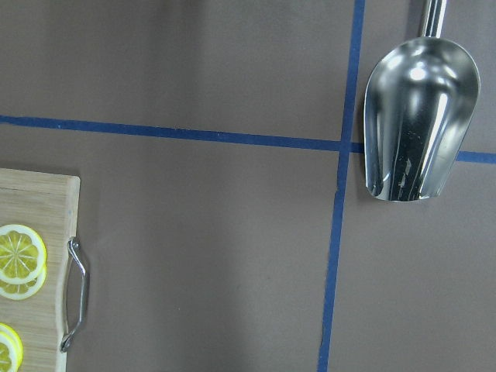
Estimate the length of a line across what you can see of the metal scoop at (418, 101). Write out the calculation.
True size ≈ 14.8 cm
Edge pixels: (386, 199), (440, 39)
Apparent size = √((440 − 386)² + (199 − 39)²) = 169 px
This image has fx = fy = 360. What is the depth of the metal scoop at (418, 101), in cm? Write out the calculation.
Depth = focal length × true size / apparent size = 360 × 14.8 / 169 = 31.5 cm
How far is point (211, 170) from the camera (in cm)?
36.1
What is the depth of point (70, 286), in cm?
36.8
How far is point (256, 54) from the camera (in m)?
0.35
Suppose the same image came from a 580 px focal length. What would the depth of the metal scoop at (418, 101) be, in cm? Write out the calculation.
Depth = focal length × true size / apparent size = 580 × 14.8 / 169 = 50.8 cm
